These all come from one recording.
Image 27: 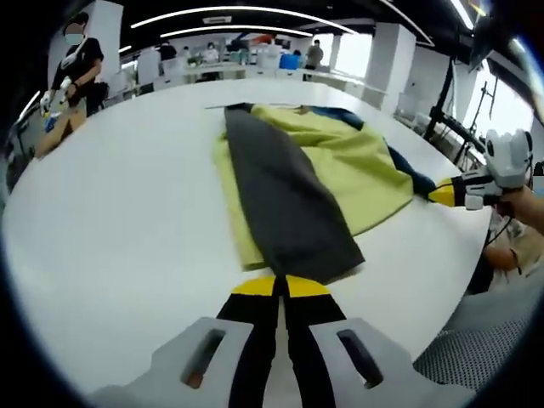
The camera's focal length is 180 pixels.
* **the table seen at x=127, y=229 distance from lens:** 14.1 centimeters.
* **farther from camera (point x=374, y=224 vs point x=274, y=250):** Point x=374, y=224.
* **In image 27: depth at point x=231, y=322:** 6.2 centimeters.
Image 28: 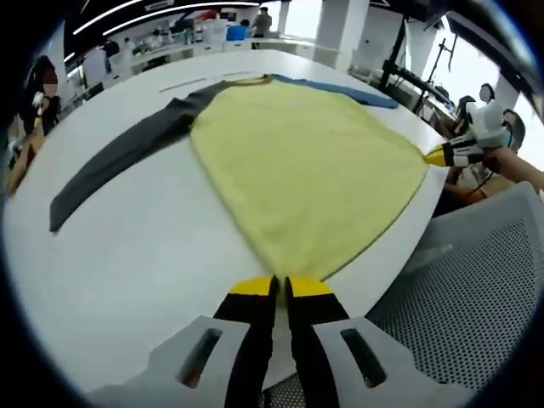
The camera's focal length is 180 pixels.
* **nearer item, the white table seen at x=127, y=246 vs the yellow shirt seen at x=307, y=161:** The white table.
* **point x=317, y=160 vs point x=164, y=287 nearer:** Point x=164, y=287.
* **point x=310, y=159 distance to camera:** 20.7 centimeters.
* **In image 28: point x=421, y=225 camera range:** 17.1 centimeters.
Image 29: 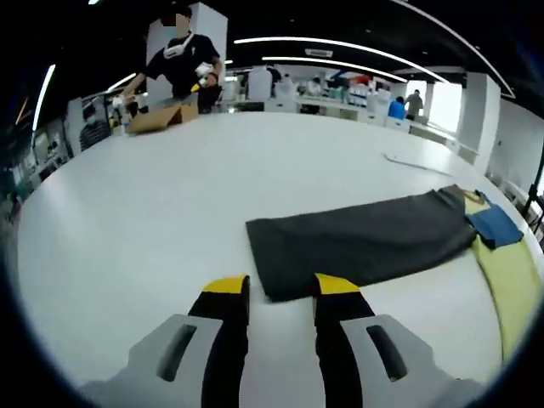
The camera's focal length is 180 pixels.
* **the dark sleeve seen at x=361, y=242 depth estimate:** 15.6 centimeters.
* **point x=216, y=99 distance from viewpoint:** 107.6 centimeters.
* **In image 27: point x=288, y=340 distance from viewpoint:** 9.3 centimeters.
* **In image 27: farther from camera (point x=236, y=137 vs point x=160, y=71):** Point x=160, y=71.
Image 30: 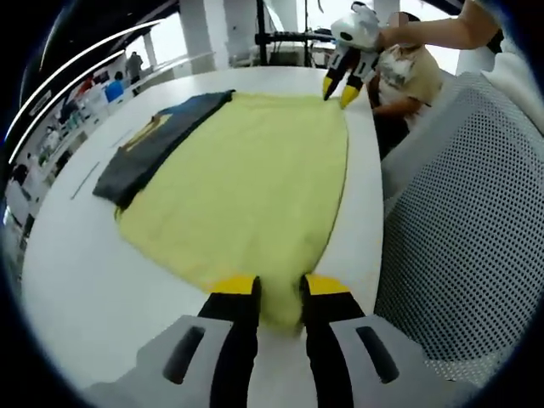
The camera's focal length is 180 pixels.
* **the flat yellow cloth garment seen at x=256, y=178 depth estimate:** 18.0 centimeters.
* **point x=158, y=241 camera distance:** 13.9 centimeters.
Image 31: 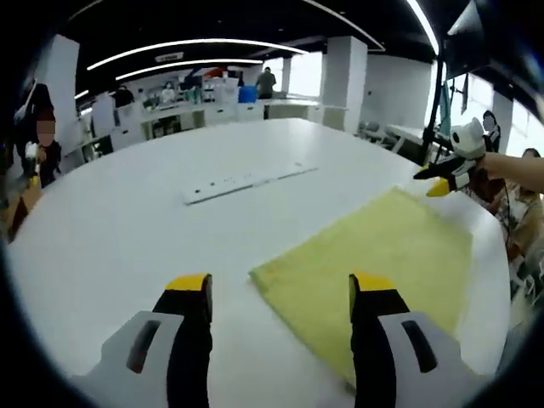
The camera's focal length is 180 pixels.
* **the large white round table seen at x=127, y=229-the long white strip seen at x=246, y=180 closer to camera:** The large white round table.
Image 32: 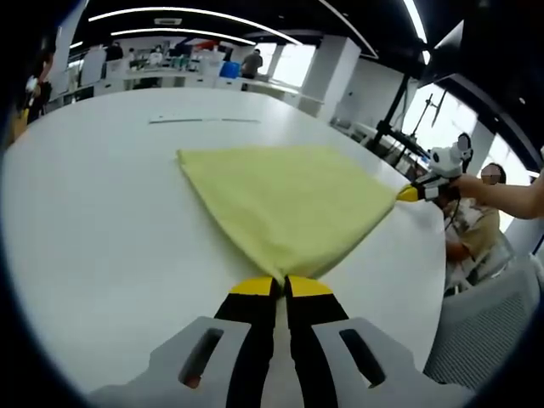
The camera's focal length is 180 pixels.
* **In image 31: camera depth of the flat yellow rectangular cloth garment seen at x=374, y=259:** 19.1 centimeters.
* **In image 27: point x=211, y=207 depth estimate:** 17.2 centimeters.
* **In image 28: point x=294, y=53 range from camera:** 212.5 centimeters.
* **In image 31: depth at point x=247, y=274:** 17.6 centimeters.
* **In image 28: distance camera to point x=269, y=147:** 21.2 centimeters.
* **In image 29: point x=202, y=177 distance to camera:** 26.2 centimeters.
